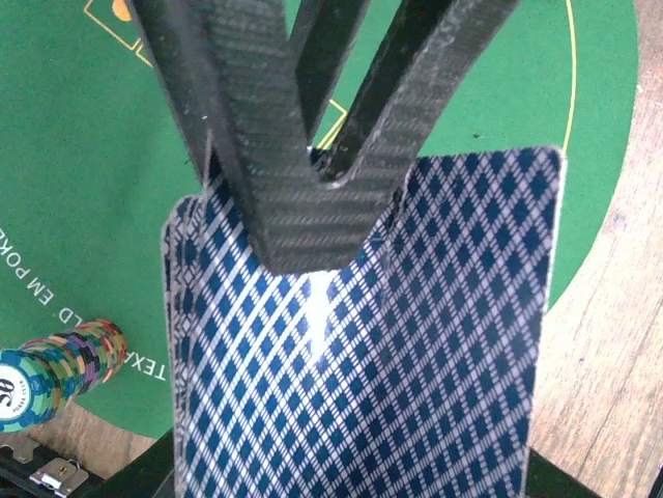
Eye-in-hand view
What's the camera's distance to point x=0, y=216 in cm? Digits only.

27.6

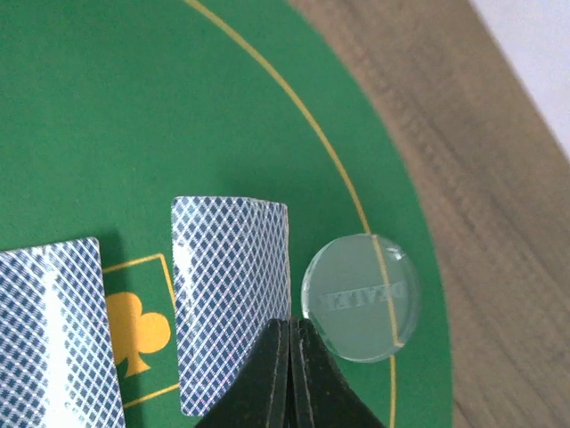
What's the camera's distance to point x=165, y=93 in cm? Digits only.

16.0

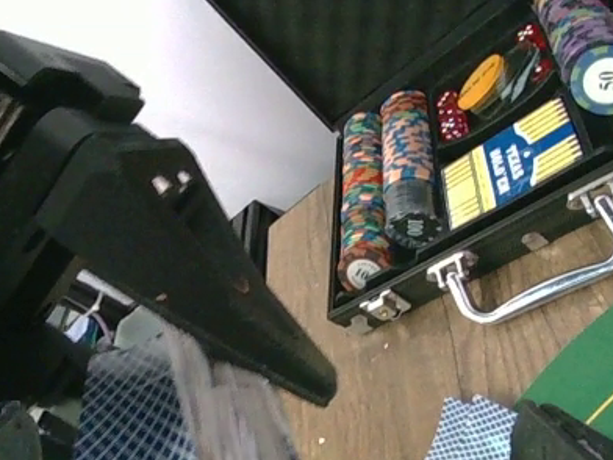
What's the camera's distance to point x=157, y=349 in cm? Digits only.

15.4

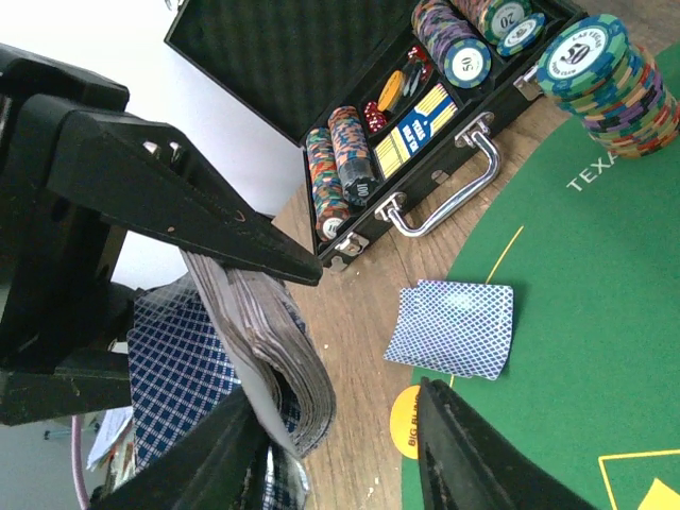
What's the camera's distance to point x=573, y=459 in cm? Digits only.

20.9

